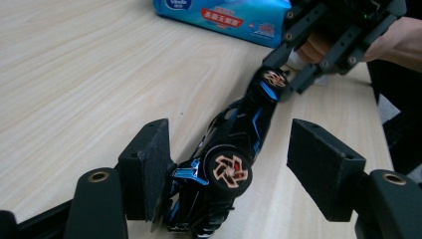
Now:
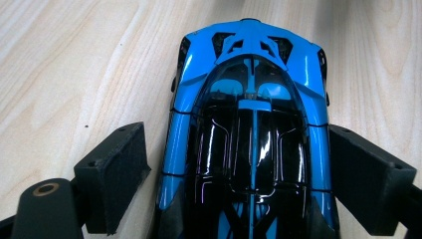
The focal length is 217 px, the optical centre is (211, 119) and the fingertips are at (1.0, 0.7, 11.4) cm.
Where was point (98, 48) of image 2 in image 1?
[188, 80]
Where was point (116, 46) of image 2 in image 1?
[198, 82]
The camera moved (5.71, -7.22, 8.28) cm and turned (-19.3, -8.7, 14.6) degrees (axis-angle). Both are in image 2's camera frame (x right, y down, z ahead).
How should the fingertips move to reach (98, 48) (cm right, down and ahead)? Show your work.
Match in image 1: (188, 80)
Lens distortion: small
Corrected for the turn = (188, 80) rotated by (19.3, 8.7, -14.6) degrees = (200, 2)
Disparity in x = 200 - 98 = 102 px
Pixels from centre = 200 - 211 = -11 px
Depth = (focal length × move right - pixels from centre × move ahead) / disparity = (217 × 5.71 - (-11) × 8.28) / 102 = (1239.07 - (-91.08)) / 102 = 1330.15 / 102 = 13.0 cm
Right of the camera = (x - centre x) × depth / focal length = (98 - 211) × 13.0 / 217 = -6.8 cm
Down from the camera = (y - centre y) × depth / focal length = (48 - 119) × 13.0 / 217 = -4.3 cm
From the fingertips = (right, down, depth) - fingertips = (-6.8, -4.3, 13.0) - (1.0, 0.7, 11.4) = (-7.8, -5.0, 1.6) cm
Is that point where the fingertips would close? no
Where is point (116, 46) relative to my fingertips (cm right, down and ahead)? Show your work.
Match in image 1: (198, 82)
Lens distortion: small
Corrected for the turn = (198, 82) rotated by (19.3, 8.7, -14.6) degrees = (211, 1)
Disparity in x = 211 - 116 = 95 px
Pixels from centre = 211 - 211 = 0 px
Depth = (focal length × move right - pixels from centre × move ahead) / disparity = (217 × 5.71 - 0 × 8.28) / 95 = (1239.07 - 0) / 95 = 1239.07 / 95 = 13.0 cm
Right of the camera = (x - centre x) × depth / focal length = (116 - 211) × 13.0 / 217 = -5.7 cm
Down from the camera = (y - centre y) × depth / focal length = (46 - 119) × 13.0 / 217 = -4.4 cm
From the fingertips = (right, down, depth) - fingertips = (-5.7, -4.4, 13.0) - (1.0, 0.7, 11.4) = (-6.7, -5.1, 1.6) cm
Is that point where the fingertips would close? no
